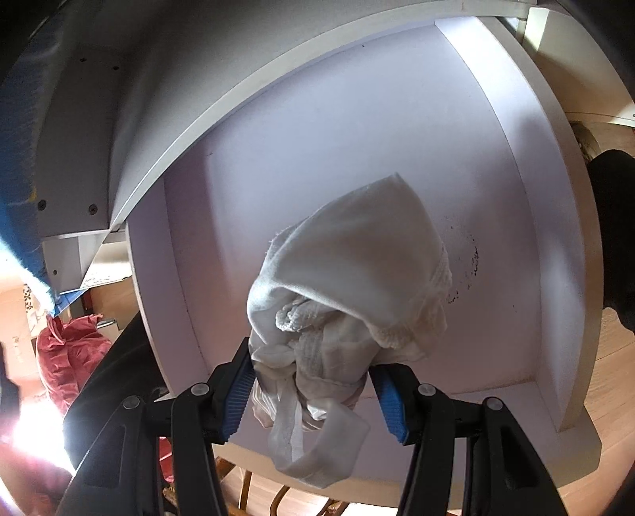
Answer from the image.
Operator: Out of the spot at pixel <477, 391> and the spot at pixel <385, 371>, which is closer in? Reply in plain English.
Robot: Comparing the spot at pixel <477, 391> with the spot at pixel <385, 371>, the nearer to the camera is the spot at pixel <385, 371>.
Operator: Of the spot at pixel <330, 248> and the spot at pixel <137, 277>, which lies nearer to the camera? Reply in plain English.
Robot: Of the spot at pixel <330, 248> and the spot at pixel <137, 277>, the lower depth value goes to the spot at pixel <330, 248>.
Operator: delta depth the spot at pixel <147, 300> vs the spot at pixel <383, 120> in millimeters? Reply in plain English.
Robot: Relative to the spot at pixel <383, 120>, the spot at pixel <147, 300> is further back by 105 mm.
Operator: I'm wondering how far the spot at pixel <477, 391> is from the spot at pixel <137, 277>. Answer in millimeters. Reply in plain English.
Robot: The actual distance between the spot at pixel <137, 277> and the spot at pixel <477, 391> is close to 406 mm.
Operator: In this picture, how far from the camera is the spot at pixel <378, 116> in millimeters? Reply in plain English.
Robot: The range from the camera to the spot at pixel <378, 116> is 173 mm.
